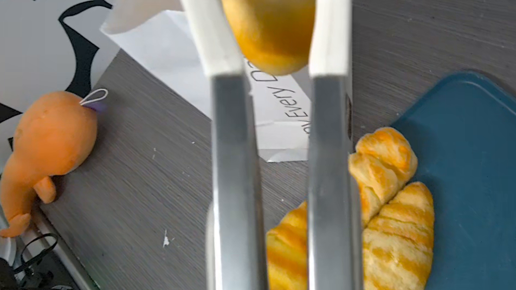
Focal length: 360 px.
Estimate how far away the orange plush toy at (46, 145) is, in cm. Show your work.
True span: about 19.8 cm
Edge pixels: (1, 205), (82, 99)
Span in the image = sqrt((82 - 1)^2 + (205 - 99)^2) = 133 px
Distance from the camera = focal length * true span / span in the image = 360 * 19.8 / 133 = 53.6 cm
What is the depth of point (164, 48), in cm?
24.0
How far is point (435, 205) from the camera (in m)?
0.365
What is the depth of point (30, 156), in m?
0.531
